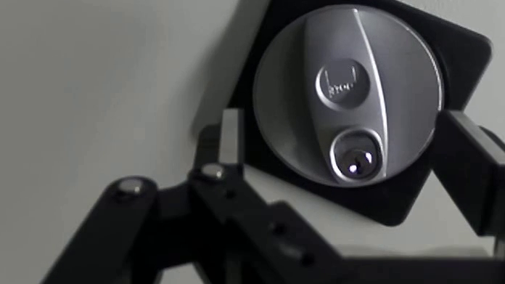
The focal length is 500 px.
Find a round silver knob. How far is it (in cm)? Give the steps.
Position in the image: (348, 96)
Opposite edges: (318, 183), (375, 8)
Apparent size = √((375 - 318)² + (183 - 8)²) = 184 px
True size ≈ 8.2 cm
Distance = focal length · true size / apparent size = 500 · 8.2 / 184 = 22.3 cm
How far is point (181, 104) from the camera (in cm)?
23.7
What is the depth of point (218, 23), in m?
0.228
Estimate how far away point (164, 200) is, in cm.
11.9
